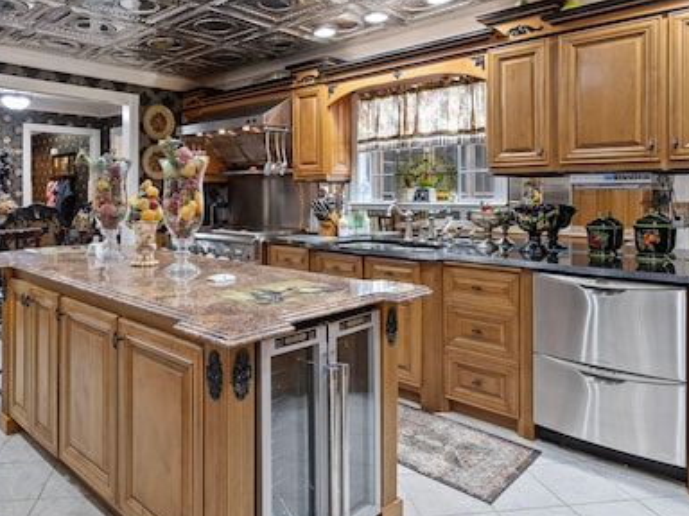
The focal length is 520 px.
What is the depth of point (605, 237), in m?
2.982
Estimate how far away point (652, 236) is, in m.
2.795
